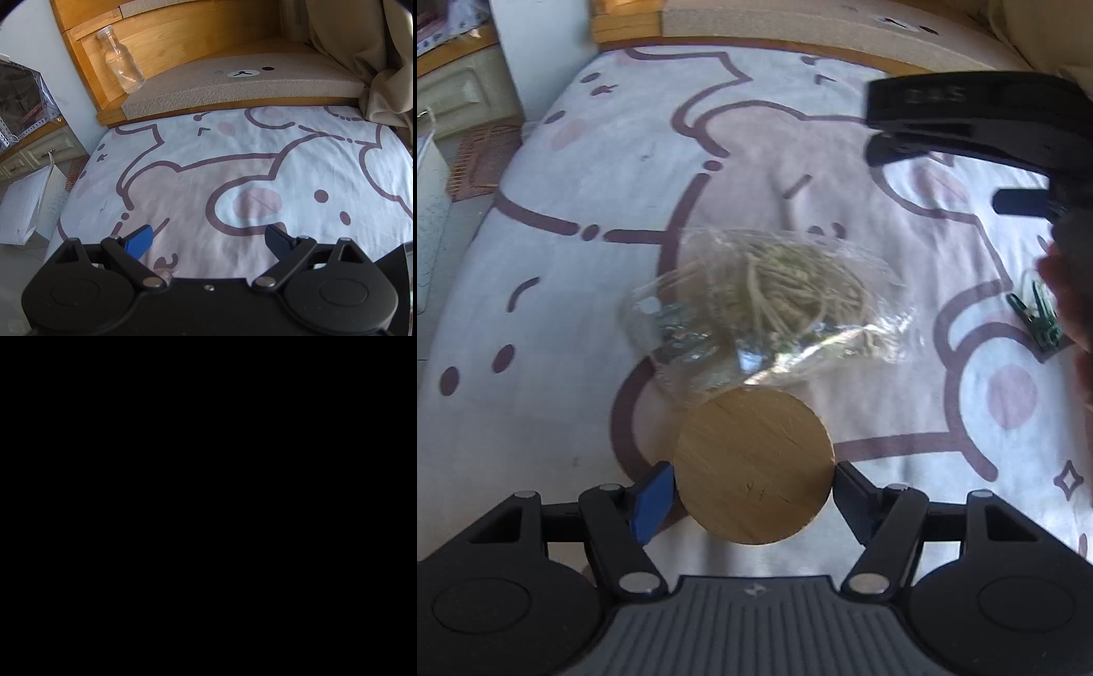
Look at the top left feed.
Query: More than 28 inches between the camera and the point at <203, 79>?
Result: Nope.
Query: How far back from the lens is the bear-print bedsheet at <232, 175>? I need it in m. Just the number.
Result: 0.265
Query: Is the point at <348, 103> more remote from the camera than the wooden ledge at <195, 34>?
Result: Nope.
